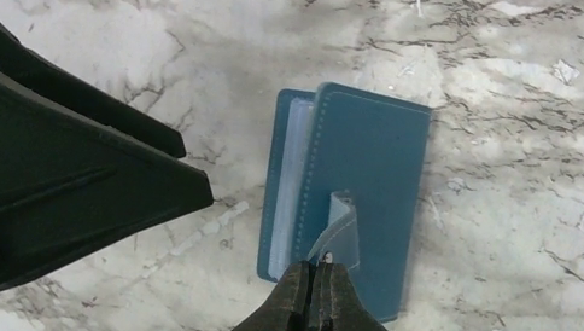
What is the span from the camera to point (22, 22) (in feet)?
1.246

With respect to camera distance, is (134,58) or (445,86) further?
(134,58)

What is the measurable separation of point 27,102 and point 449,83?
175mm

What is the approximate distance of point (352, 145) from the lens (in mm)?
239

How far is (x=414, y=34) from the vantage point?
0.254 m

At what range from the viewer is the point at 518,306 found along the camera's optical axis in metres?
0.230

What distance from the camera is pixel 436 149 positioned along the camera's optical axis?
249 mm

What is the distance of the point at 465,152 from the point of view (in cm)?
24.2

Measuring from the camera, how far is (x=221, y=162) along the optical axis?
1.001 ft

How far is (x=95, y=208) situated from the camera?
7.20 inches

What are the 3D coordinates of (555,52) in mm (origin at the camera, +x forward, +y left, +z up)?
(225, -117, 50)

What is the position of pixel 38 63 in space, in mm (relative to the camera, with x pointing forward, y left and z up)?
(228, 103, 41)

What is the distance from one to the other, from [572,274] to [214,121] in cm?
20.4

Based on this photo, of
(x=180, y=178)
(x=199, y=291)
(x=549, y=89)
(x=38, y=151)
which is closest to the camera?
(x=38, y=151)

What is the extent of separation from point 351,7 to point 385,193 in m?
0.098

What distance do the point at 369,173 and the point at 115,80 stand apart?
186mm

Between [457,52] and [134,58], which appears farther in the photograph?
[134,58]

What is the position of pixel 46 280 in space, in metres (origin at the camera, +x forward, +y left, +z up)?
(0.371, 0.168, -0.080)

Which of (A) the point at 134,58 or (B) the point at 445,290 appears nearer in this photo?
(B) the point at 445,290

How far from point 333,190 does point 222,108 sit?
0.098 m

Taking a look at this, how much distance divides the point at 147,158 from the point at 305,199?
0.079 m

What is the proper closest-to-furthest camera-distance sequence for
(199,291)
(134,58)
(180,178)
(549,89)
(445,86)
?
(180,178)
(549,89)
(445,86)
(199,291)
(134,58)

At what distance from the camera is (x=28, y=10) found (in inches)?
14.85
